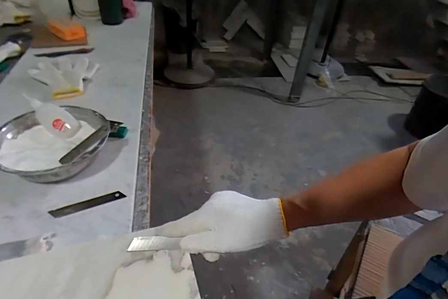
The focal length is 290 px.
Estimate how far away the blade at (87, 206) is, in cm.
43.0
